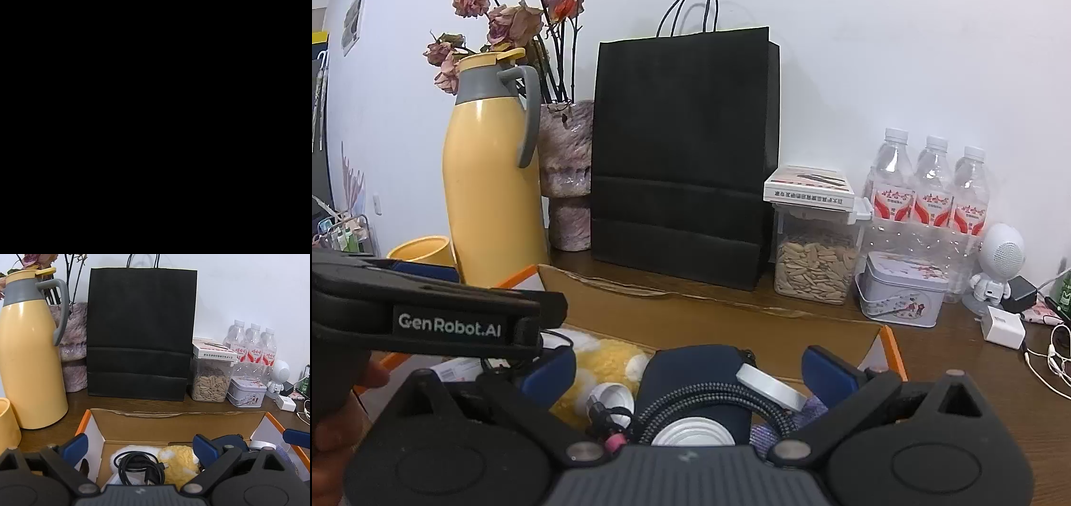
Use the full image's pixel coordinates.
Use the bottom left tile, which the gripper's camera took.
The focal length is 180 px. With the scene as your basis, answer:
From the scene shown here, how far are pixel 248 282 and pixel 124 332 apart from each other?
421 mm

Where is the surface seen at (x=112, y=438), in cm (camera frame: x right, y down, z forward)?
(-7.1, 9.9, 28.7)

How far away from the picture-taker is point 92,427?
0.830 feet

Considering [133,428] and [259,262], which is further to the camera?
[259,262]

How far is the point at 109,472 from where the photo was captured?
232mm

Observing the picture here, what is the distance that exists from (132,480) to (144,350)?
0.314 metres

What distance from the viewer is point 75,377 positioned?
44.3 centimetres

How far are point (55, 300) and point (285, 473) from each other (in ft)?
1.695

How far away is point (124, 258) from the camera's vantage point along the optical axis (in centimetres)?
42.3

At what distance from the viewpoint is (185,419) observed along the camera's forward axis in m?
0.283

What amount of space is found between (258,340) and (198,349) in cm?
26.6

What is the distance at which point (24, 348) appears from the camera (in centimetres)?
24.4

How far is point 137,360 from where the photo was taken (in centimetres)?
42.6

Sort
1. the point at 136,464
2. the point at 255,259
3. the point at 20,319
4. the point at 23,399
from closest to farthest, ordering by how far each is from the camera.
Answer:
the point at 136,464
the point at 20,319
the point at 23,399
the point at 255,259

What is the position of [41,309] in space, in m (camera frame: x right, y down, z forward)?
(-0.202, -0.134, 0.261)

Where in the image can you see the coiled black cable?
(140, 468)

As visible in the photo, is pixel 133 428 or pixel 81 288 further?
pixel 81 288

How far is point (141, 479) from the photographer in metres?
0.153

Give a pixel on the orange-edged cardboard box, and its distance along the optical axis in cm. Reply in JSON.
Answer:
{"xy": [177, 422], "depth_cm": 28.4}
